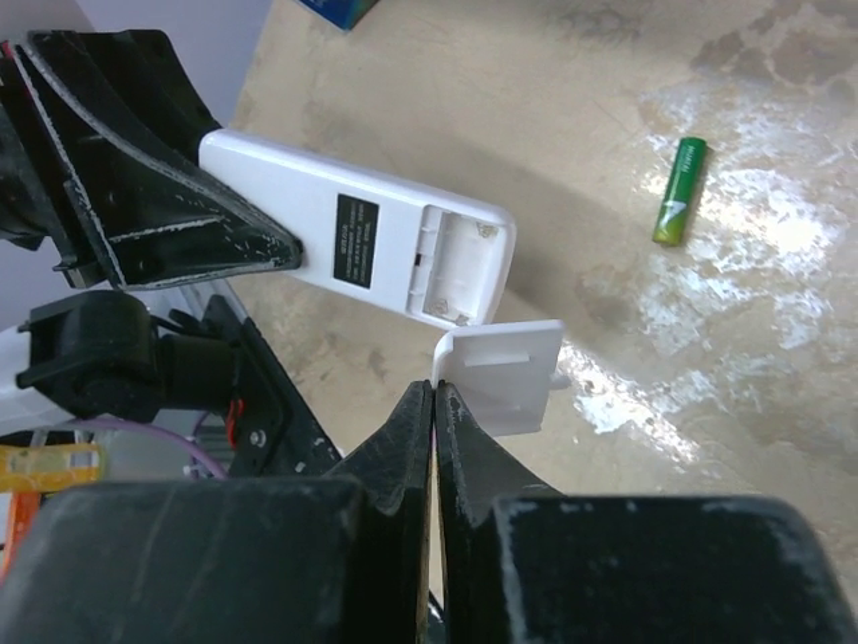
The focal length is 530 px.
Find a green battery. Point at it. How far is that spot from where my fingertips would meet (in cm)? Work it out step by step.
Where the fingertips would meet: at (434, 393), depth ≈ 14.9 cm
Green battery: at (675, 211), depth ≈ 20.9 cm
Forward = object depth − fingertip depth = 20.9 − 14.9 = 6.0 cm
Right of the fingertips ≈ 9.5 cm
Down from the fingertips ≈ -6.5 cm
Straight-line distance = √(forward² + right² + down²) = √(6.0² + 9.5² + (-6.5)²) = 13.0 cm
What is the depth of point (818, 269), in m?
0.180
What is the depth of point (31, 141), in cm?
20.1
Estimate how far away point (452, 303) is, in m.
0.212
